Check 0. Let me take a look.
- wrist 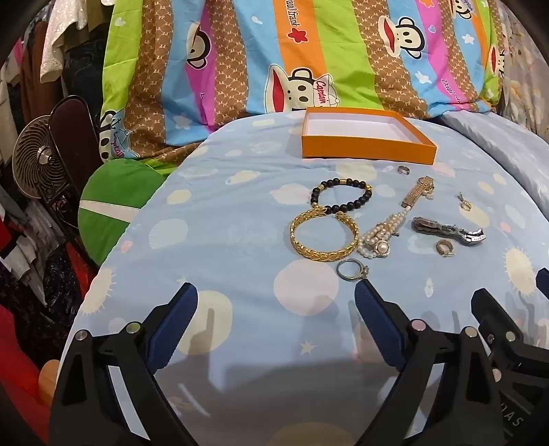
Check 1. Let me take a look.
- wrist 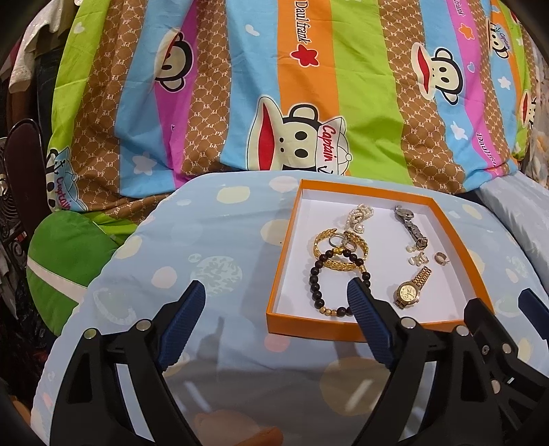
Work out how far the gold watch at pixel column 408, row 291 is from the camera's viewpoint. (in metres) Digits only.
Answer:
0.155
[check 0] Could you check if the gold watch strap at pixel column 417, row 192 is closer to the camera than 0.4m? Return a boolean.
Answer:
true
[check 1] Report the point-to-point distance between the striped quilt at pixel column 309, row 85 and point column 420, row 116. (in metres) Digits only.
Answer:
0.274
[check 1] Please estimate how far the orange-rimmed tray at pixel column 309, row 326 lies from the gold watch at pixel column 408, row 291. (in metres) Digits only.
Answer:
0.101
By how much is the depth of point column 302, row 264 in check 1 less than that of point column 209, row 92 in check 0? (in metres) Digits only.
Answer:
0.362
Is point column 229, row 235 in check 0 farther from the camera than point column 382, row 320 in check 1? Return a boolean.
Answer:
true
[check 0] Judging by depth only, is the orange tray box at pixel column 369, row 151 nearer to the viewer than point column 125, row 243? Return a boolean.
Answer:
false
